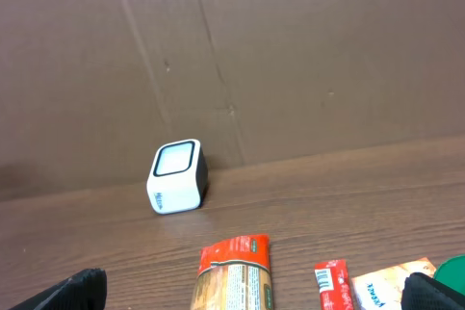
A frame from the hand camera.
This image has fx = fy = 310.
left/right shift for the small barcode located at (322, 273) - right by 7.0 centimetres
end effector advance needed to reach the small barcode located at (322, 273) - 18.2 centimetres
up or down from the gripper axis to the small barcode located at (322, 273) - down
